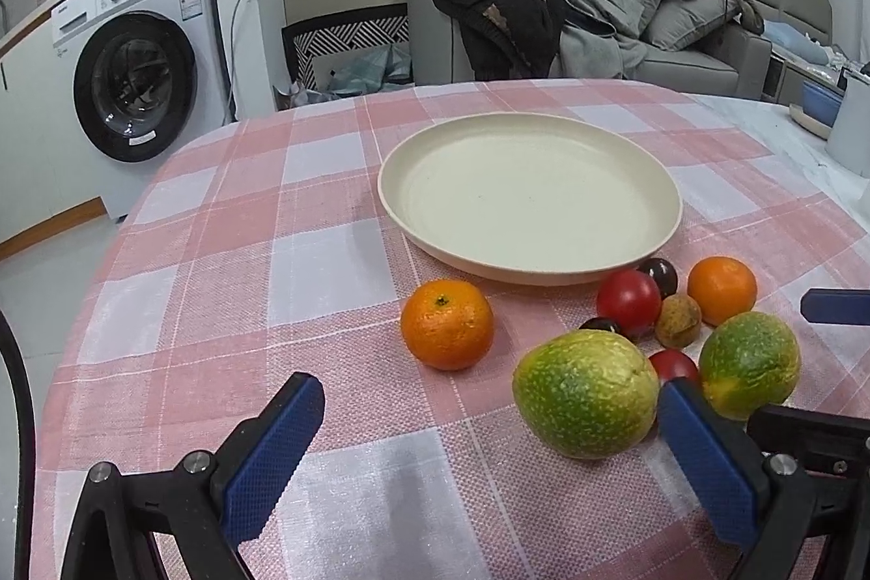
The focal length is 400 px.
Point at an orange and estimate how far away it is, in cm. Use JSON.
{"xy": [447, 333], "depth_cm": 15.3}
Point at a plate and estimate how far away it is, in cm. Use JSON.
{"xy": [531, 130], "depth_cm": 32.1}
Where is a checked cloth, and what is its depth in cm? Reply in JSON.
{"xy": [195, 270], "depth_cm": 20.8}
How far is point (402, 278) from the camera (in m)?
0.212
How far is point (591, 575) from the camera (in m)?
0.104
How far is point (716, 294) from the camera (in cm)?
17.7
